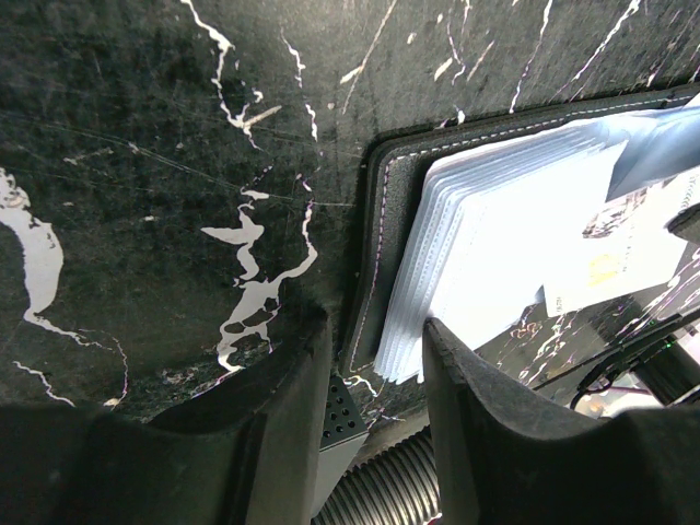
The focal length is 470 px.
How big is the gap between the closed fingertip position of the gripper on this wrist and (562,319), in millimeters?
183

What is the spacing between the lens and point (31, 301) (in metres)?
0.10

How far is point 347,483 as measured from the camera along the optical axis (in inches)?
10.23

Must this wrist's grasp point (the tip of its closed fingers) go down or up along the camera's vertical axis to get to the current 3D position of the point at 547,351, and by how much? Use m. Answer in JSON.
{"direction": "down", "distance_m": 0.044}

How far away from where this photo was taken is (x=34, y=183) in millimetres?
78

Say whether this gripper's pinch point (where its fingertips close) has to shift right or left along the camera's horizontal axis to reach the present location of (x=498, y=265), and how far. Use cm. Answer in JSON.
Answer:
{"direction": "right", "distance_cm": 3.6}

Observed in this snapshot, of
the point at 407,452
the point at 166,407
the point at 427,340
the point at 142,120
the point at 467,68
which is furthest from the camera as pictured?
the point at 407,452

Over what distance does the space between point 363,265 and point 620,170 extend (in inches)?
3.51

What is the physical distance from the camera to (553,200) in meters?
0.13

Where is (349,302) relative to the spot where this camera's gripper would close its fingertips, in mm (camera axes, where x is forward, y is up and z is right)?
(1, 7, -8)

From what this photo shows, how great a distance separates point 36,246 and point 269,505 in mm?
60

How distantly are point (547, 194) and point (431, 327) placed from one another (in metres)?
0.05

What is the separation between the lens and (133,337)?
0.12 meters

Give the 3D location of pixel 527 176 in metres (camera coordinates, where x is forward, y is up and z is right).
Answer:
(0.112, 0.021, 0.043)

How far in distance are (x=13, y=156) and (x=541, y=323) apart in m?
0.26

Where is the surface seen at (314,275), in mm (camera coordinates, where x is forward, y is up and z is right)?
(130, -3, -9)

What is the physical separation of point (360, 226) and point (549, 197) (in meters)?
0.05

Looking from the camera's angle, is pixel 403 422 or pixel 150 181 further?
pixel 403 422

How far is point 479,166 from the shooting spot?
0.363 ft

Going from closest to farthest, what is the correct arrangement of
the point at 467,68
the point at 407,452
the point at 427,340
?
the point at 467,68 → the point at 427,340 → the point at 407,452

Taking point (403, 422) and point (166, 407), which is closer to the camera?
point (166, 407)

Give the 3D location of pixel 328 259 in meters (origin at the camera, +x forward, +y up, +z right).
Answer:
(0.128, 0.001, -0.005)

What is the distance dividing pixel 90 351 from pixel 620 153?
6.11 inches

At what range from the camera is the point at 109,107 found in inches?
2.93

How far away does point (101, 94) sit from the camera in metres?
0.07

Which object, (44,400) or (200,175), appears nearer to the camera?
(200,175)

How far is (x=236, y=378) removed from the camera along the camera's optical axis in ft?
0.31
